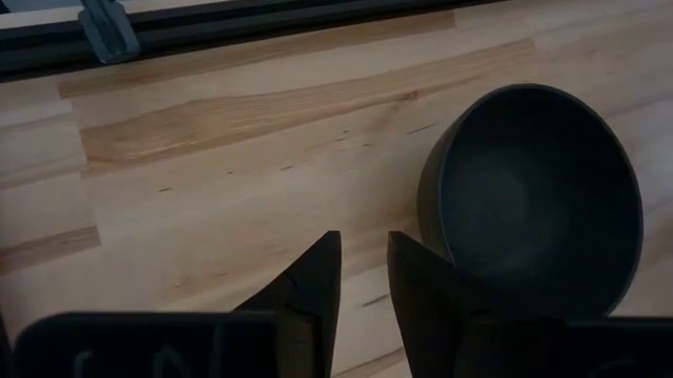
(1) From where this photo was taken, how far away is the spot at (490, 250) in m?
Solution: ~0.25m
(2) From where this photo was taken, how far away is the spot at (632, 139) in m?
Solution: ~0.33m
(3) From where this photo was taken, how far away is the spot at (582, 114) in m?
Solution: ~0.22m
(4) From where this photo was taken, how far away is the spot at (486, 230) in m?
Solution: ~0.25m
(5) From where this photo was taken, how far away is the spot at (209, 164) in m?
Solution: ~0.22m
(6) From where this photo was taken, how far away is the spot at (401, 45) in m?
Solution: ~0.28m
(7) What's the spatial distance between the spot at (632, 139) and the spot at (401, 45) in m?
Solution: ~0.25m
